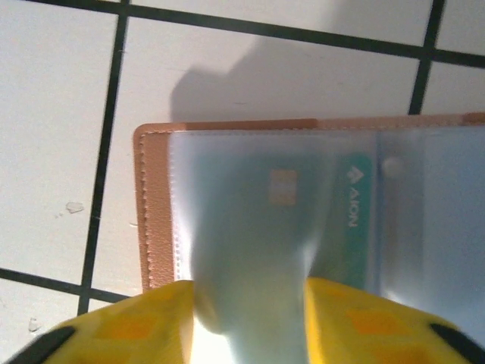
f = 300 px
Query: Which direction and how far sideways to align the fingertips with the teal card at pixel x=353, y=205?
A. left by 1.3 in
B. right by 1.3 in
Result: B. right by 1.3 in
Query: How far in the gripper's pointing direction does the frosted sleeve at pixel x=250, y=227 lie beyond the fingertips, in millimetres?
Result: 10 mm.
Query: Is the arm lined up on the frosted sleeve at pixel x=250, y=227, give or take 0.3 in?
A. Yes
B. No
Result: B. No
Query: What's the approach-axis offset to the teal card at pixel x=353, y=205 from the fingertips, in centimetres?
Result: 1.3 cm.
